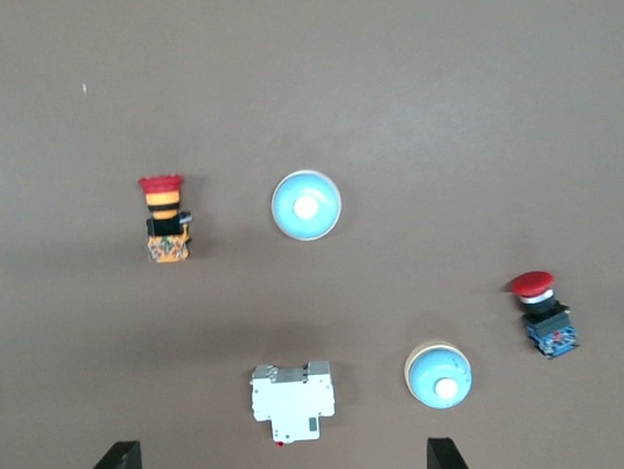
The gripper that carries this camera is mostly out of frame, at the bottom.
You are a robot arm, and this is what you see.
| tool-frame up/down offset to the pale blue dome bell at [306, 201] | 9 cm up. |
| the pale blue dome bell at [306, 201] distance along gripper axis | 27 cm. |
